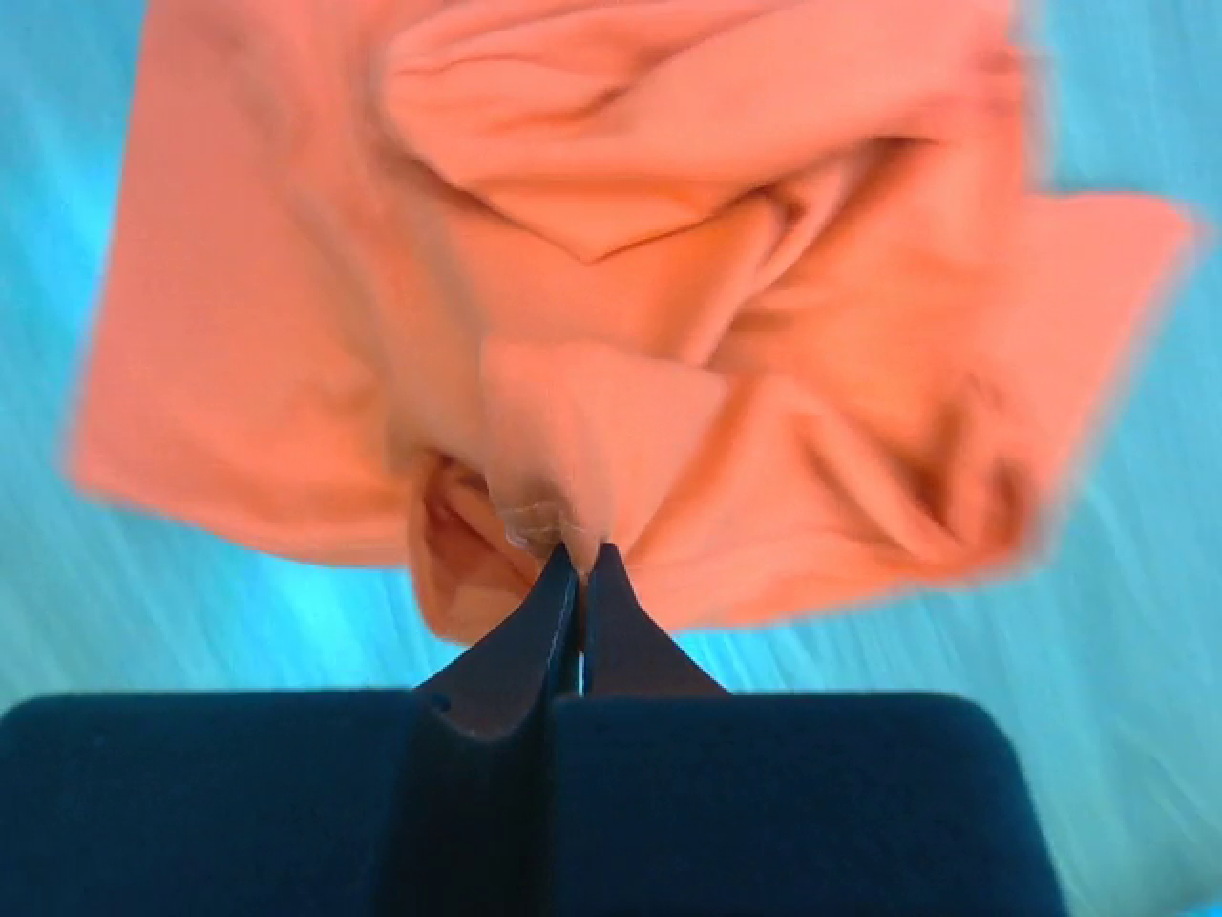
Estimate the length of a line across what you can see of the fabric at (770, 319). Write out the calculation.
Physical size ≈ 37.6 cm
Edge pixels: (102, 319), (1140, 319)
Size in pixels = 1140 - 102 = 1038 px
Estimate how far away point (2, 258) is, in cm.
23.4
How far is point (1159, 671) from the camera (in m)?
0.355
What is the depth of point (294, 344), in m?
0.241
